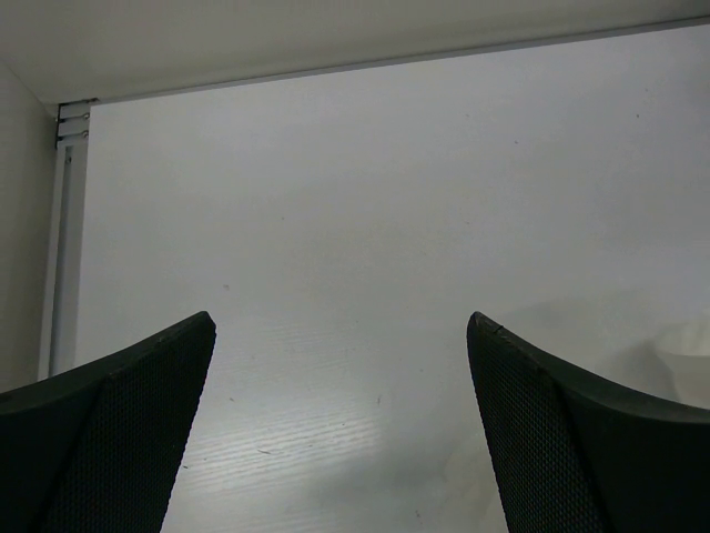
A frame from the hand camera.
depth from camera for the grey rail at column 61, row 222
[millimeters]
501 millimeters

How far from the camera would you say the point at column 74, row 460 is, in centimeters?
7.6 centimeters

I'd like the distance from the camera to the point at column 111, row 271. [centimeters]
46.5 centimeters

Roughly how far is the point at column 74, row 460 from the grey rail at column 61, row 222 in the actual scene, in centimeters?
52.3 centimeters

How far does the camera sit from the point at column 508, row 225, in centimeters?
49.3 centimeters

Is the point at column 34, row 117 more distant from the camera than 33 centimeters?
yes

